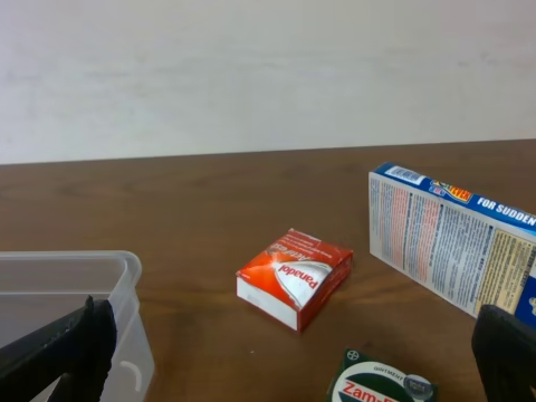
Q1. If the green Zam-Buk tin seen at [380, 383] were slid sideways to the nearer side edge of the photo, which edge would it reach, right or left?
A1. Right.

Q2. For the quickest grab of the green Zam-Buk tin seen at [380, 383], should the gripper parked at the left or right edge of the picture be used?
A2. Right.

